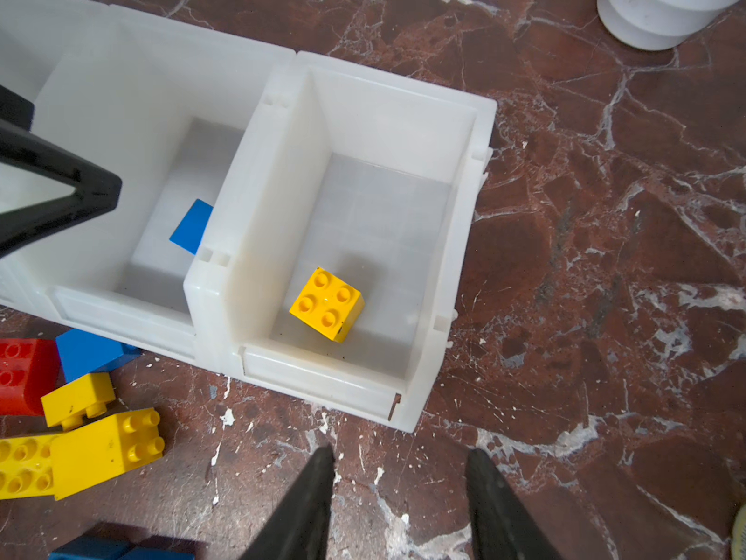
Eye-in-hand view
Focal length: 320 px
Prompt: If a tool must reach the blue brick at pixel column 187, row 234 from the side not facing the studs-up yellow brick at pixel column 328, row 306, is that left or right, from the camera's view?
Response: Left

Prompt: Which side of the blue brick at pixel column 187, row 234, right or left from the camera's view, is farther from the studs-up yellow brick at pixel column 328, row 306 for a hand to reach in?
Response: Left

